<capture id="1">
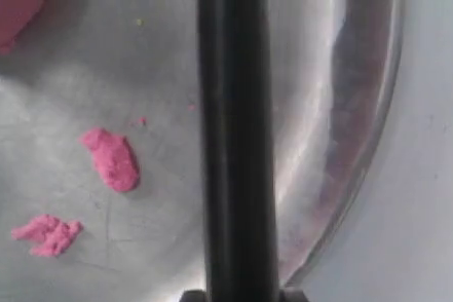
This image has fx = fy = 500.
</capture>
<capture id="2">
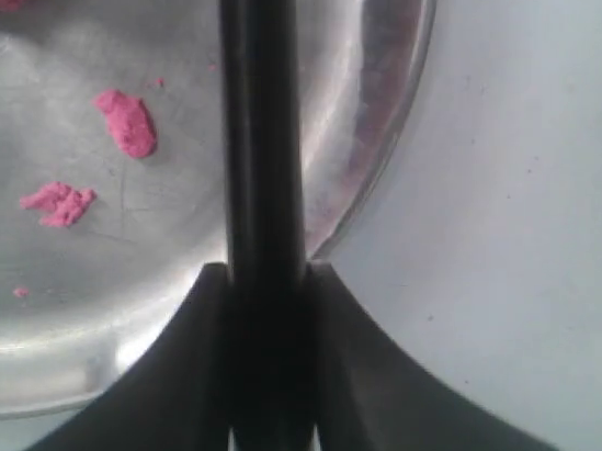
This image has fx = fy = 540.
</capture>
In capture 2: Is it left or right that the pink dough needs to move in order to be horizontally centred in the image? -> right
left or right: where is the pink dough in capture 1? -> left
